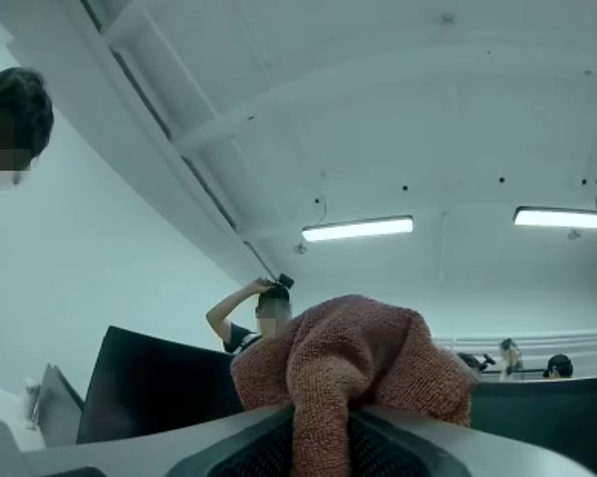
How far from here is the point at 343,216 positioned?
3.04 m

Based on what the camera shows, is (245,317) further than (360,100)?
Yes

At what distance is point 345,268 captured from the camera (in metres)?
3.64

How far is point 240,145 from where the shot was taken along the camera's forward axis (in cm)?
269.1

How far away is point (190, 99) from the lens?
2385mm

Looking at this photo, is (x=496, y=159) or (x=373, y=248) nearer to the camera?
(x=496, y=159)

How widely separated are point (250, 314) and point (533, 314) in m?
3.92

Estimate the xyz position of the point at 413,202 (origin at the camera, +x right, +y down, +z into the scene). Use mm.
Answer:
(1324, -463, 2560)

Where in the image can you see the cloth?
[357,353]

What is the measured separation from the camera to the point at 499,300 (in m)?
2.27

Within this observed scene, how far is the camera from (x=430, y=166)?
2219 millimetres

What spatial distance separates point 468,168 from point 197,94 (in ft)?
9.59

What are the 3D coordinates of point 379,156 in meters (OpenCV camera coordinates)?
(0.818, -0.882, 2.341)

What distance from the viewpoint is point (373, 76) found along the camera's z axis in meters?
1.70

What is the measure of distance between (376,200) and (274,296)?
6.412ft

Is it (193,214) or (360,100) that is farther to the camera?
(193,214)

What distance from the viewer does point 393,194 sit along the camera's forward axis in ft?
8.48

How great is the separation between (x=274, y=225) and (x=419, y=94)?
2304 millimetres
